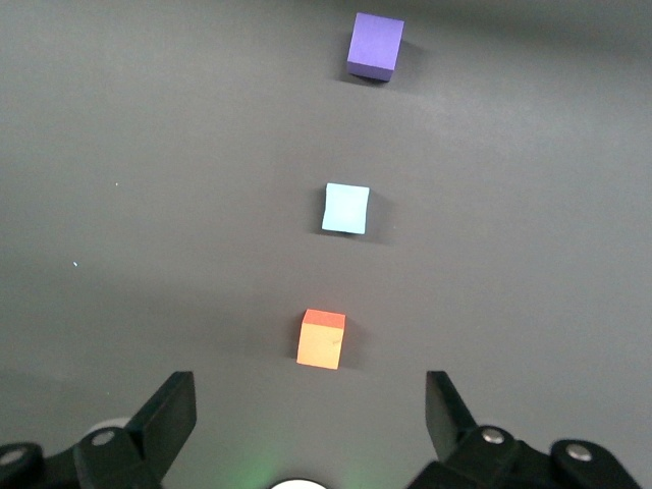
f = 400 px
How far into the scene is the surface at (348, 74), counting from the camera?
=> 556 millimetres.
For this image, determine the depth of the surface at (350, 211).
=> 536 millimetres.
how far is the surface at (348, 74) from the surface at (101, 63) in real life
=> 366 millimetres.
